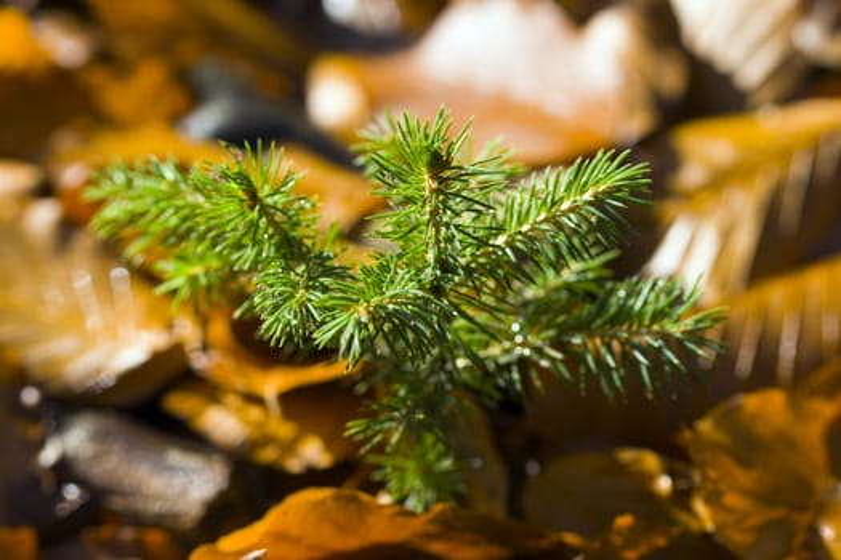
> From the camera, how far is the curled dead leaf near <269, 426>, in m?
0.328 m
